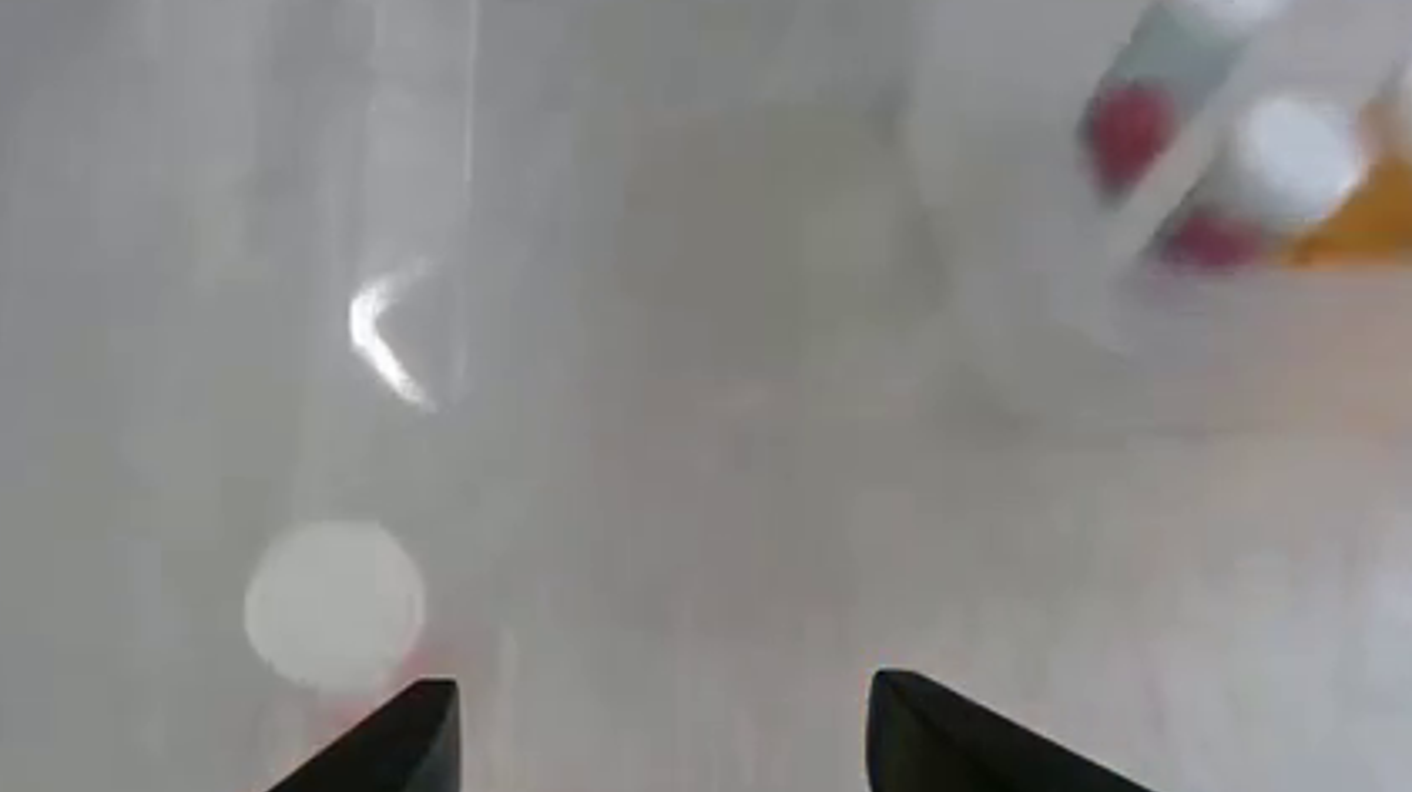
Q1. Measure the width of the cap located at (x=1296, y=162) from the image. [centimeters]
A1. Just about 2.5 centimeters.

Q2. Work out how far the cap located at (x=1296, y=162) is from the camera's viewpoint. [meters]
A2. Roughly 0.203 meters.

